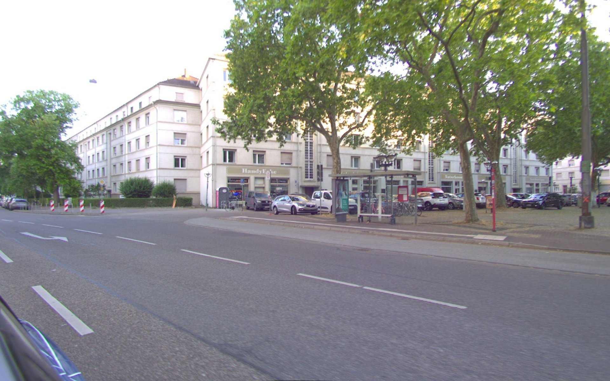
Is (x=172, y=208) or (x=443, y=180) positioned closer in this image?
(x=172, y=208)

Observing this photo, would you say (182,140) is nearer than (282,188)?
No

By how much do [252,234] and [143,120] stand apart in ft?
128

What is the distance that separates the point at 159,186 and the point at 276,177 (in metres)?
13.4

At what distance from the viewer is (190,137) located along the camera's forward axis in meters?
43.0

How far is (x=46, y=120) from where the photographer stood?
140ft

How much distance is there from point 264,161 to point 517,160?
1984 inches

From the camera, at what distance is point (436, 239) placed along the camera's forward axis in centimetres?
1155

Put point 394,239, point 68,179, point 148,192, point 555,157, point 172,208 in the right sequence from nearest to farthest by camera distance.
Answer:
point 394,239, point 172,208, point 148,192, point 555,157, point 68,179

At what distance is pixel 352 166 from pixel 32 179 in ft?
174

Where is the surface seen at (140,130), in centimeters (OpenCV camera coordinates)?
(-2299, -826, 4562)

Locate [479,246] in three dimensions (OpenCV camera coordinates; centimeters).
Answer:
(568, 176, 1003)

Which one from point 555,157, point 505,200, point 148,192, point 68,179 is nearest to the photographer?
point 505,200

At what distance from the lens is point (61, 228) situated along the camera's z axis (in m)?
15.2

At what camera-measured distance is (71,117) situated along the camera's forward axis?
160 ft

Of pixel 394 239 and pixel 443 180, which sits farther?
pixel 443 180

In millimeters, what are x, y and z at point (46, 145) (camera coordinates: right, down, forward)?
(-34195, -5766, 42730)

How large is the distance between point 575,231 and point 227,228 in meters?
14.1

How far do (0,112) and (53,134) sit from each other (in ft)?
20.6

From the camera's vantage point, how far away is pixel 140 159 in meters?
45.5

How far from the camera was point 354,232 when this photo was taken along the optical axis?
13799mm

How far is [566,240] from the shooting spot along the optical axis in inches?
392

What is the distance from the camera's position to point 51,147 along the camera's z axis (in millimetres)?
43866
